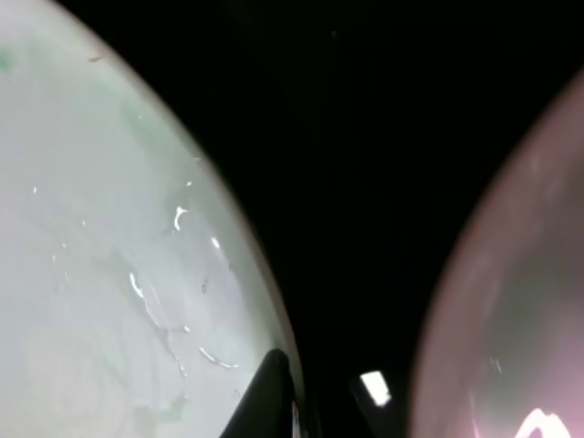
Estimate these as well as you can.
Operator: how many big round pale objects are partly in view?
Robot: there are two.
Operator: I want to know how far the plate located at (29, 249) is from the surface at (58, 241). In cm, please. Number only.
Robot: 1.0
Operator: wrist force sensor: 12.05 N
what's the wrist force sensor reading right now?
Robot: 12.05 N
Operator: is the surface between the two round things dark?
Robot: yes, it's black.
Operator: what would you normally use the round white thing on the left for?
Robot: probably holding or serving food
